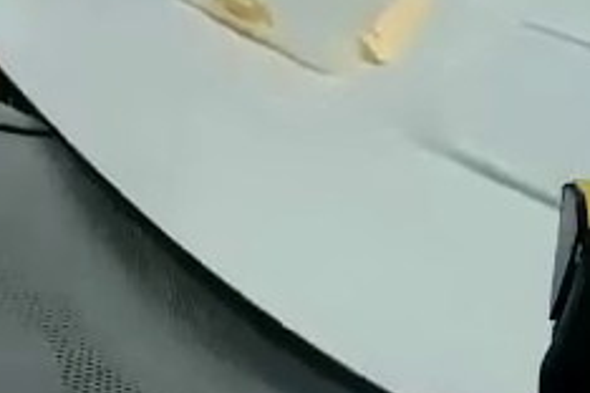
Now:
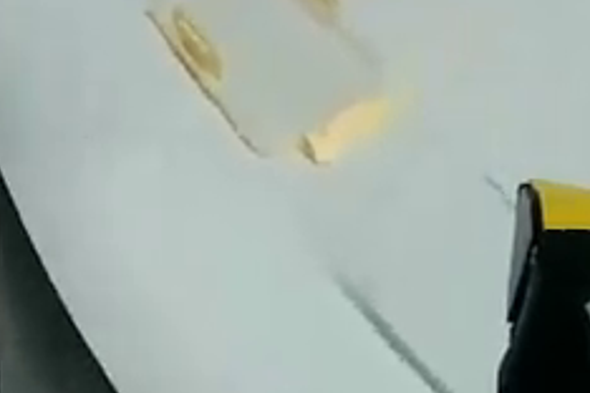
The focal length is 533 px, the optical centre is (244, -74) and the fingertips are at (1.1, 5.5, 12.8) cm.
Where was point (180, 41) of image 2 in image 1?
[222, 8]
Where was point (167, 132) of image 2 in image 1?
[233, 85]
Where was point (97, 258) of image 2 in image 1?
[211, 209]
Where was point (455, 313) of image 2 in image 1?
[535, 131]
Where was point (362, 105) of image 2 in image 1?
[396, 4]
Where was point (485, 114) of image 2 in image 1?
out of view
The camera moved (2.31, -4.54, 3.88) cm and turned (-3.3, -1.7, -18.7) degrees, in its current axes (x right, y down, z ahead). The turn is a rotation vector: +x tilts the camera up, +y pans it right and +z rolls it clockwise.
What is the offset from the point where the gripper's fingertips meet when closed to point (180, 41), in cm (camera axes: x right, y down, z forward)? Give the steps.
Match in image 1: (222, 8)
Lens distortion: small
Without the rotation = (222, 8) rotated by (3.3, 1.7, 18.7) degrees = (218, -31)
Shift in y = -31 - 41 = -72 px
Pixels from centre = -31 - (-74) = 43 px
Depth = (focal length · move down - pixels from centre · move ahead) / shift = (533 · (-4.54) - 43 · 3.88) / (-72) = (-2419.82 - 166.84) / (-72) = -2586.66 / (-72) = 35.9 cm
Right of the camera ≈ -4.4 cm
Down from the camera ≈ 8.0 cm
Offset = (right, down, depth) - fingertips = (-4.4, 8.0, 35.9) - (1.1, 5.5, 12.8) = (-5.5, 2.5, 23.1) cm
Between the fingers? no
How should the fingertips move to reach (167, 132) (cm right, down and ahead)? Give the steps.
Match in image 1: (233, 85)
Lens distortion: too large to triangulate
Estimated depth ≈ 30.1 cm
Right of the camera ≈ -4.6 cm
Down from the camera ≈ 12.4 cm
Offset = (right, down, depth) - fingertips = (-4.6, 12.4, 30.1) - (1.1, 5.5, 12.8) = (-5.7, 6.9, 17.3) cm
Between the fingers? no
